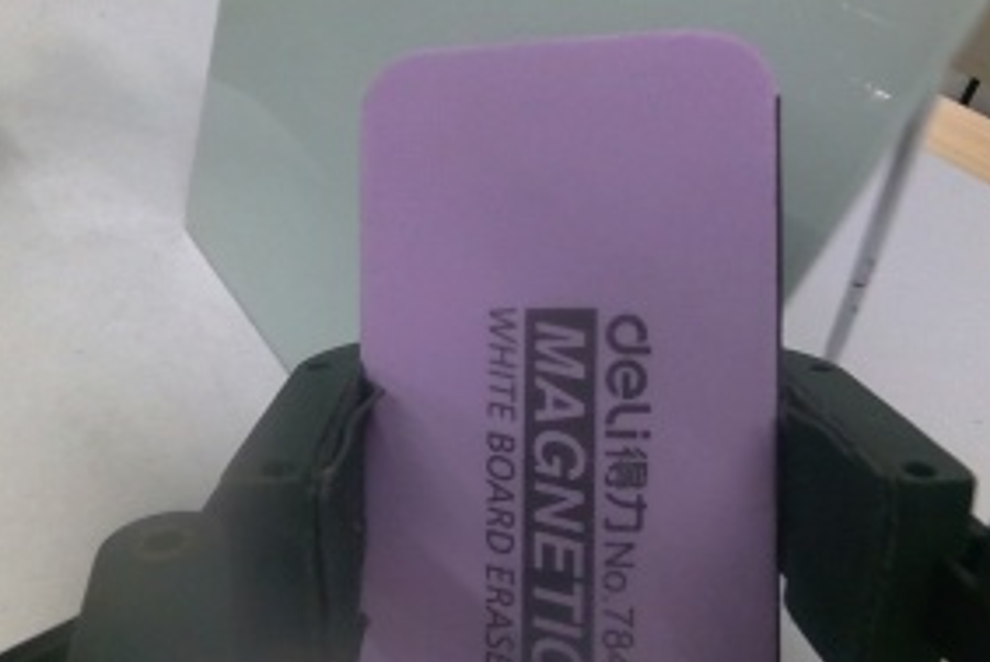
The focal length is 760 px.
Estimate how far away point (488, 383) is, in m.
0.082
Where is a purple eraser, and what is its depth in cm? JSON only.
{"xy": [568, 313], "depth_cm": 8.0}
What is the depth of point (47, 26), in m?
0.399
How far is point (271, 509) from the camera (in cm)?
6.9
